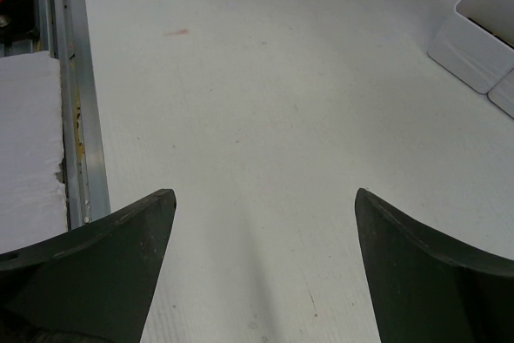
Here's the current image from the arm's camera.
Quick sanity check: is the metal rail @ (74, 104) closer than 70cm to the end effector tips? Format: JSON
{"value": true}

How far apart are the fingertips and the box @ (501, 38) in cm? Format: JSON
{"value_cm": 40.3}

